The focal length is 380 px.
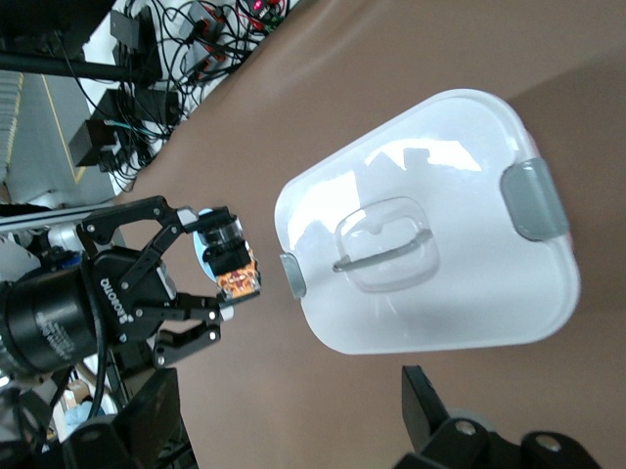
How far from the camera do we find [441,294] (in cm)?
37.8

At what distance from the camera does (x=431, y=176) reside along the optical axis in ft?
1.174

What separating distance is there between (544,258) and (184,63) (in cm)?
84.8

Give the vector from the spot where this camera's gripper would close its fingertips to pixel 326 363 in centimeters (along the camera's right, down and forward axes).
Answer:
(3.2, 19.2, 58.0)

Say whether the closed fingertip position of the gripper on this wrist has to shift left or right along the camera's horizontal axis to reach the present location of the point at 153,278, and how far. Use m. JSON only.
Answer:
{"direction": "left", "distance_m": 0.113}

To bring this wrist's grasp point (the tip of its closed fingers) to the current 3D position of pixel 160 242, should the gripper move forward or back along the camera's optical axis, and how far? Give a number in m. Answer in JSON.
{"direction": "forward", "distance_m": 0.124}

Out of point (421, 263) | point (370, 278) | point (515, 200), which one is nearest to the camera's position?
point (515, 200)

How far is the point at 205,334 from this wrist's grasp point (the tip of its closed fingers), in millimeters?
162

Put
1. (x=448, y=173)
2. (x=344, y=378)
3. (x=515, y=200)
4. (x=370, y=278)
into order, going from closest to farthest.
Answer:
(x=515, y=200)
(x=448, y=173)
(x=370, y=278)
(x=344, y=378)

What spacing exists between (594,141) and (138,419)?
46.8 centimetres

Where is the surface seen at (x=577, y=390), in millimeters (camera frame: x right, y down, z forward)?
(313, 184, 447)

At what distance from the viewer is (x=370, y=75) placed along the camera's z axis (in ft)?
1.810

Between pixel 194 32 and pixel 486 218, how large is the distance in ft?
2.408

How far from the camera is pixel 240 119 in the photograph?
77.6cm

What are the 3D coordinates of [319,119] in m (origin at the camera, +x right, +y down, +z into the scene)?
(0.007, -0.195, 0.633)

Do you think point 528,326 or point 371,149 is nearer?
point 528,326

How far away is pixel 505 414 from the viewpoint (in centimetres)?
51.3

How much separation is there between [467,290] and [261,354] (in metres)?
0.642

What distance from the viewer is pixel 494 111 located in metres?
0.311

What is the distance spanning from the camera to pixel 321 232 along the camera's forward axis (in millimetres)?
467

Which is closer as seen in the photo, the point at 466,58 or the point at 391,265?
the point at 391,265

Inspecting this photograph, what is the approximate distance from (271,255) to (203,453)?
87.3 cm

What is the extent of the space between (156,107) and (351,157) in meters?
0.762

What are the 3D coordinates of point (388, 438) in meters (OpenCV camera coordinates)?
(0.131, 0.360, 0.668)

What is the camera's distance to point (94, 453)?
96mm

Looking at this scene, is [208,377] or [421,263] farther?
[208,377]

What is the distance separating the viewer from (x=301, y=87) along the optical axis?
64.4 cm
